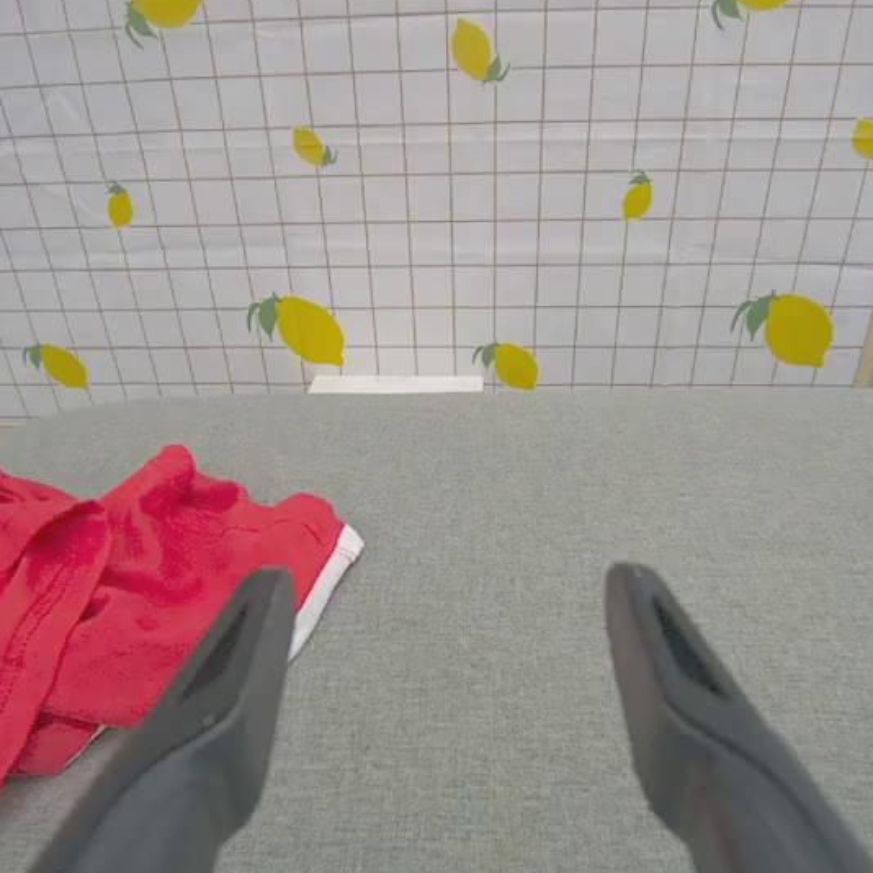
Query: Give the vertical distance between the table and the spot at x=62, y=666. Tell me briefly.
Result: Its height is 3.0 cm.
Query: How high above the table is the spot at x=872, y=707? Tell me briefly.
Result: Its height is 0.0 cm.
